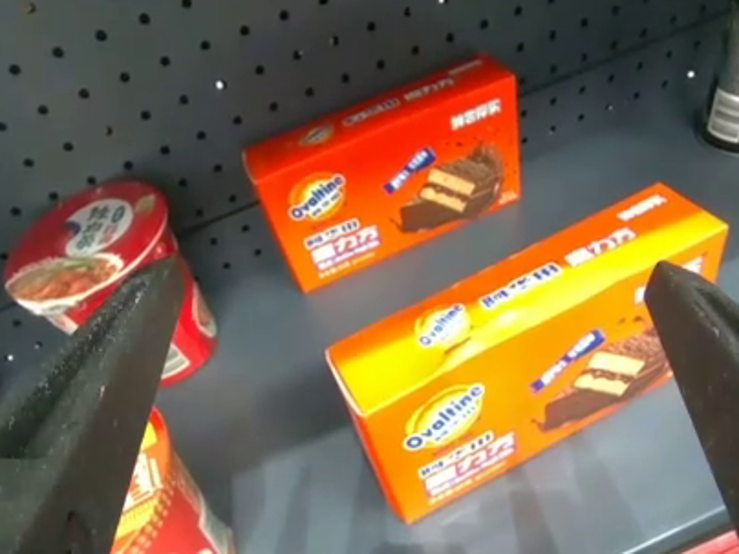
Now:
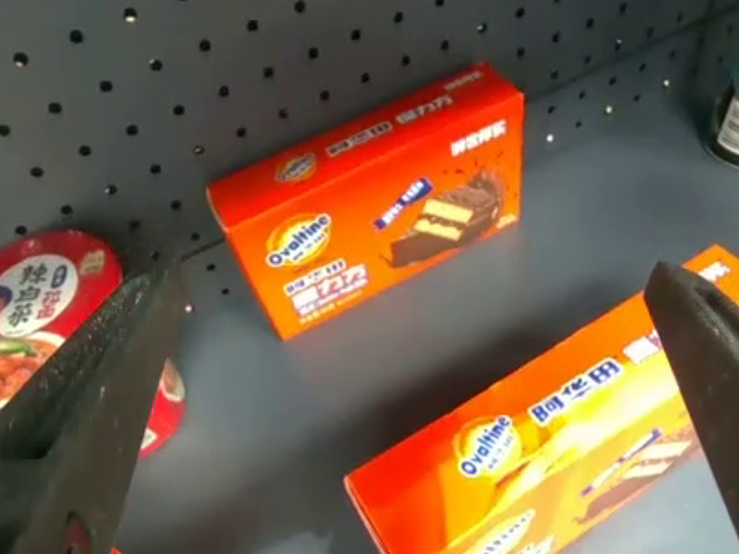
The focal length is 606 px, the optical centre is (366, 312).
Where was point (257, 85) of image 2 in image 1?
[287, 65]
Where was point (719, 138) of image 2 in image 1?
[709, 126]
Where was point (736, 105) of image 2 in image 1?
[720, 94]
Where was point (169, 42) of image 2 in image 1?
[215, 28]
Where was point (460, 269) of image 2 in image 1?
[464, 239]
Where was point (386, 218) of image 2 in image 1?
[395, 183]
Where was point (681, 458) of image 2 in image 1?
[639, 382]
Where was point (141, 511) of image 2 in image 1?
[172, 423]
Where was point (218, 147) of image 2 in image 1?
[254, 118]
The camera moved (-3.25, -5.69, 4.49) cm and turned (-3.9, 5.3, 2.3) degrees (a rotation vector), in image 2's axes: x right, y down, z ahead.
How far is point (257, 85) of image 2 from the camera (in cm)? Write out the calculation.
Same point in image 1: (287, 65)
Lens distortion: small
With the camera's turn undone = (287, 65) rotated by (3.9, -5.3, -2.3) degrees = (214, 15)
Shift in y = 15 - 85 = -70 px
Pixels from centre = 15 - 312 = -297 px
Depth = (focal length * move down - pixels from centre * move ahead) / shift = (606 * (-5.69) - (-297) * 4.49) / (-70) = (-3448.14 - (-1333.53)) / (-70) = -2114.61 / (-70) = 30.2 cm
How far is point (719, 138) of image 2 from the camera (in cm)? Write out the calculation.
Same point in image 1: (709, 126)
Lens distortion: small
With the camera's turn undone = (709, 126) rotated by (3.9, -5.3, -2.3) degrees = (637, 77)
Shift in x = 637 - 719 = -82 px
Pixels from centre = 637 - 366 = 271 px
Depth = (focal length * move right - pixels from centre * move ahead) / shift = (606 * (-3.25) - 271 * 4.49) / (-82) = (-1969.5 - 1216.79) / (-82) = -3186.29 / (-82) = 38.9 cm
